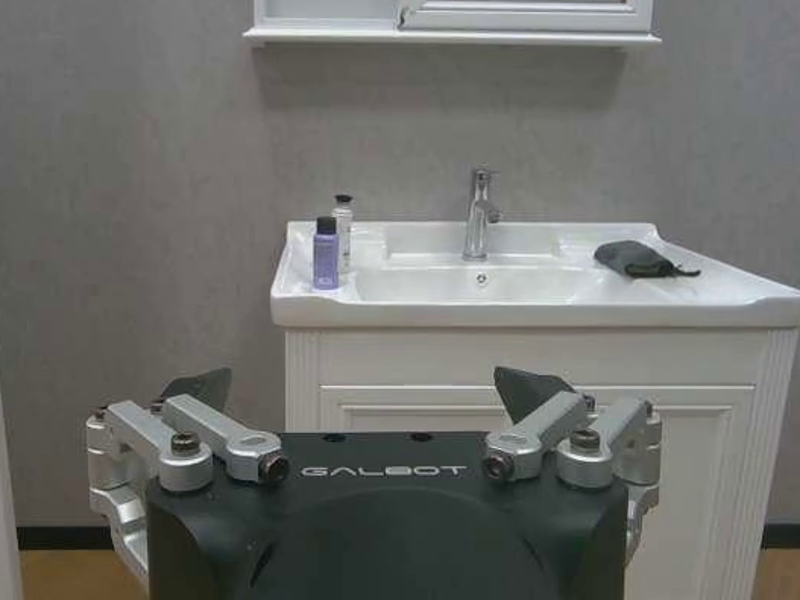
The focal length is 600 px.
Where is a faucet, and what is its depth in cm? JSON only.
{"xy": [485, 213], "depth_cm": 121.9}
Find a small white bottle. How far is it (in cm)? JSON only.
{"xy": [342, 213], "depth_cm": 110.2}
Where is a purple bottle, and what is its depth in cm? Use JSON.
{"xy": [325, 239], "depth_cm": 100.1}
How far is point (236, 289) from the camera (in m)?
1.332
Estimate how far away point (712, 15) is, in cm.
123.5
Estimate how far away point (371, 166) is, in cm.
128.2
